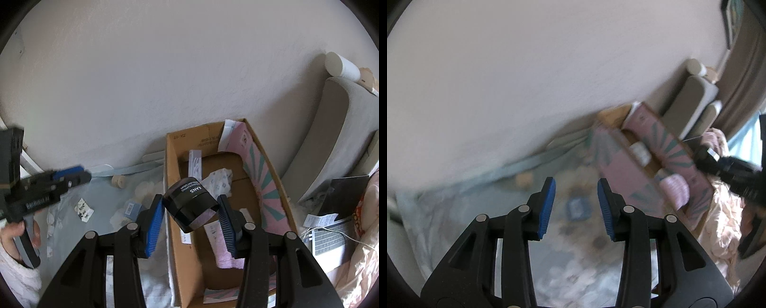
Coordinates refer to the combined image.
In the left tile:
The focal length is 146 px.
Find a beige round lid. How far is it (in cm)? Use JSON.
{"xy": [119, 181], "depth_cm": 34.9}
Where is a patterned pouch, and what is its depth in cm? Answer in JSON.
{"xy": [219, 181], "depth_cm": 26.8}
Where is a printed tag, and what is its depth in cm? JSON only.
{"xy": [84, 210], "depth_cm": 29.8}
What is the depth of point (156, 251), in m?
0.242
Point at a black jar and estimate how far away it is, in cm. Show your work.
Pixel: (189, 201)
Endpoints: (171, 217), (207, 190)
Apparent size = √((207 − 171)² + (217 − 190)²) = 45 px
Actual size ≈ 3.3 cm
Depth = focal length × actual size ÷ apparent size = 146 × 3.3 ÷ 45 = 10.7 cm
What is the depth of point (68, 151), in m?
0.324
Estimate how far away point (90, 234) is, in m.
0.065
